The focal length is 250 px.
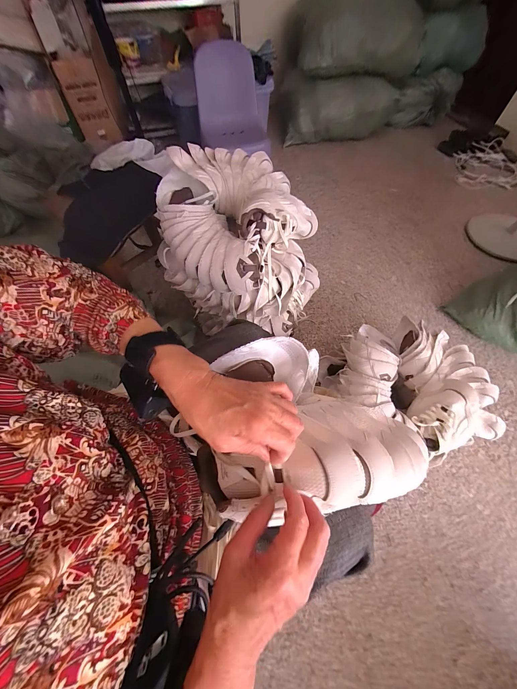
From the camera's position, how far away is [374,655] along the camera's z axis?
60.6cm

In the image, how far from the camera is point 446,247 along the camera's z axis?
1323 millimetres

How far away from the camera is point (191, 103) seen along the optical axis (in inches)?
46.28

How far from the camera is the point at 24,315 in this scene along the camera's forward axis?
0.762 ft

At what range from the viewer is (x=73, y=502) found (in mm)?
215

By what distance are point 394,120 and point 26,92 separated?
7.541ft

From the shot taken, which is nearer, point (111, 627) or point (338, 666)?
point (111, 627)

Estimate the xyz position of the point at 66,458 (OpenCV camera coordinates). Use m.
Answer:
(-0.166, 0.099, 0.217)

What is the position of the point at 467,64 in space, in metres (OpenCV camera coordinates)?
(1.377, -1.842, 1.649)

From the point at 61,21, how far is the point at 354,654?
2845 mm

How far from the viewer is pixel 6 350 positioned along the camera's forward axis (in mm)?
225

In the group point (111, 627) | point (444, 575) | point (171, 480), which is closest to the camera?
point (111, 627)

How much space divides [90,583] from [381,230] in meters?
1.594

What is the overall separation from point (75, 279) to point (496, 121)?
2710 millimetres

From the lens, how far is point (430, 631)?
628mm

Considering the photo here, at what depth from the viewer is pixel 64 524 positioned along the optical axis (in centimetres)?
19.7

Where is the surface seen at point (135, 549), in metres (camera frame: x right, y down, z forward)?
(-0.121, 0.201, 0.245)

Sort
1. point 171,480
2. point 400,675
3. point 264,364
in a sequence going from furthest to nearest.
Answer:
point 400,675 → point 264,364 → point 171,480

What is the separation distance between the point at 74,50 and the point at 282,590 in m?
2.441

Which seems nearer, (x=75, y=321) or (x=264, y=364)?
(x=75, y=321)

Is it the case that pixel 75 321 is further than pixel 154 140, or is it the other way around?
pixel 154 140

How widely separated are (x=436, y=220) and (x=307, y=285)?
45.70 inches

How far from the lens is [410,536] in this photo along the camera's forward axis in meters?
0.715
